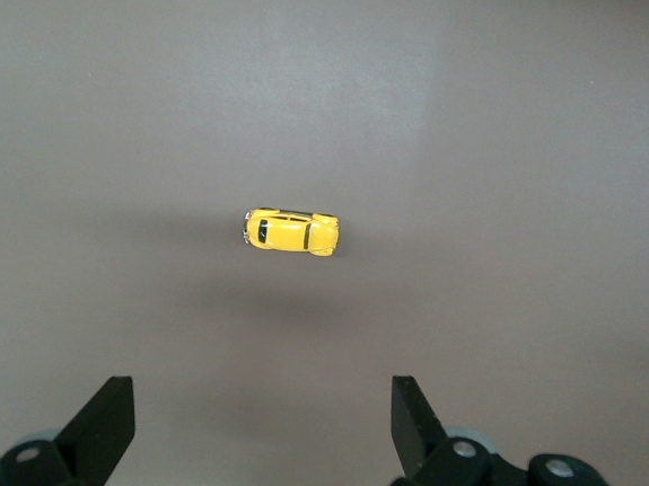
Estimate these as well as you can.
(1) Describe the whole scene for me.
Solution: A small yellow toy car sits by itself on a plain grey surface, seen from above. Two black gripper fingers reach in from the bottom corners of the view. Soft shadows fall across the surface around the car.
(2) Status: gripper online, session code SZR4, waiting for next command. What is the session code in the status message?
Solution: SZR4
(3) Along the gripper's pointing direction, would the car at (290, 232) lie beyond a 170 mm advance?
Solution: yes
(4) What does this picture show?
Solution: It shows a yellow toy car on a plain grey surface, with a black gripper's fingers at the bottom edge.
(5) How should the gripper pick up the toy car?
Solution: Gently, by its two long sides.
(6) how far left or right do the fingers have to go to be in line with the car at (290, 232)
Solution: 9 mm right
